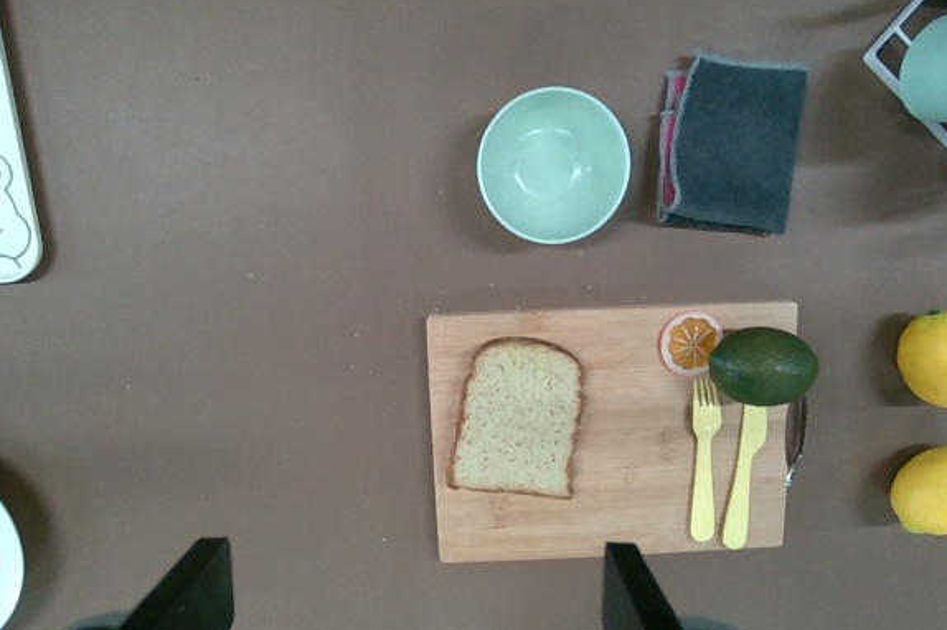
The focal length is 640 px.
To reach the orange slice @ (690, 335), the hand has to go right.
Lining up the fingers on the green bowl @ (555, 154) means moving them 3in to the right and 6in up.
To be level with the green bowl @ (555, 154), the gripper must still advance 15in.
